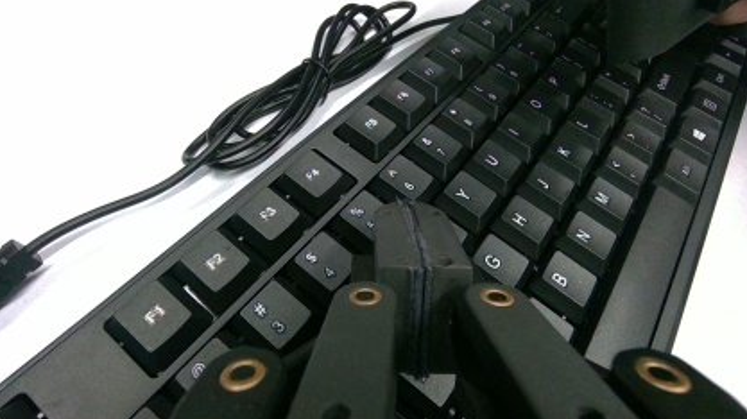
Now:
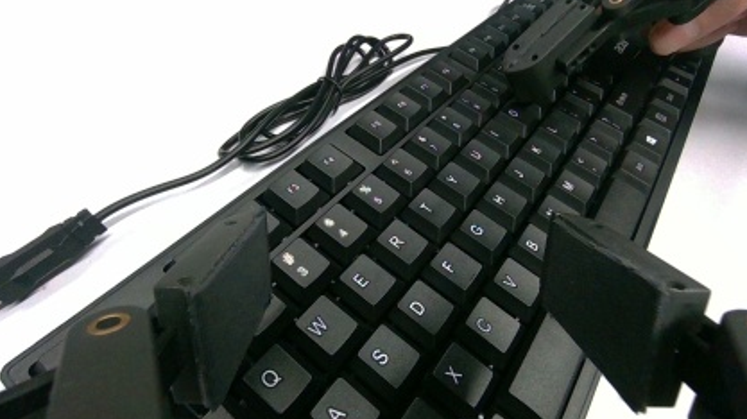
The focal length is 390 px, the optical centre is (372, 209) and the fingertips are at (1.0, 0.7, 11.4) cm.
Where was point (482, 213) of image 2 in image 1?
[499, 239]
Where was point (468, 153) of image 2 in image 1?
[482, 158]
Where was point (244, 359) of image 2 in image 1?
out of view
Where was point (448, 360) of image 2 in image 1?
out of view
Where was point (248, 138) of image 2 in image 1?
[218, 139]
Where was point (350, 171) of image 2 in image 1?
[338, 185]
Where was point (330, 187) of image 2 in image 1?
[313, 208]
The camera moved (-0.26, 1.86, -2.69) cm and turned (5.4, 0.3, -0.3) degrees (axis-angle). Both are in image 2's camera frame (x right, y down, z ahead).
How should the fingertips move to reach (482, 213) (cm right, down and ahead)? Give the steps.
Same point in image 1: (499, 239)
Lens distortion: small
Without the rotation = (499, 239) rotated by (-5.4, -0.3, 0.3) degrees = (498, 277)
Parallax in y = 277 − 213 = 64 px
Pixels from centre = 277 − 209 = 68 px
Depth = (focal length × move down − pixels from centre × move ahead) ÷ parallax = (390 × 1.86 − 68 × (-2.69)) ÷ 64 = (725.4 − (-182.92)) ÷ 64 = 908.32 ÷ 64 = 14.2 cm
Right of the camera = (x − centre x) × depth ÷ focal length = (482 − 372) × 14.2 ÷ 390 = 4.0 cm
Down from the camera = (y − centre y) × depth ÷ focal length = (213 − 209) × 14.2 ÷ 390 = 0.1 cm
From the fingertips = (right, down, depth) − fingertips = (4.0, 0.1, 14.2) − (1.0, 0.7, 11.4) = (3.0, -0.6, 2.8) cm
Between the fingers? no
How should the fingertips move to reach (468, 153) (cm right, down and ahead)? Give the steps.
Same point in image 1: (482, 158)
Lens distortion: small
Without the rotation = (482, 158) rotated by (-5.4, -0.3, 0.3) degrees = (479, 196)
Parallax in y = 196 − 153 = 43 px
Pixels from centre = 196 − 209 = -13 px
Depth = (focal length × move down − pixels from centre × move ahead) ÷ parallax = (390 × 1.86 − (-13) × (-2.69)) ÷ 43 = (725.4 − 34.97) ÷ 43 = 690.43 ÷ 43 = 16.1 cm
Right of the camera = (x − centre x) × depth ÷ focal length = (468 − 372) × 16.1 ÷ 390 = 4.0 cm
Down from the camera = (y − centre y) × depth ÷ focal length = (153 − 209) × 16.1 ÷ 390 = -2.3 cm
From the fingertips = (right, down, depth) − fingertips = (4.0, -2.3, 16.1) − (1.0, 0.7, 11.4) = (3.0, -3.0, 4.7) cm
Between the fingers? no
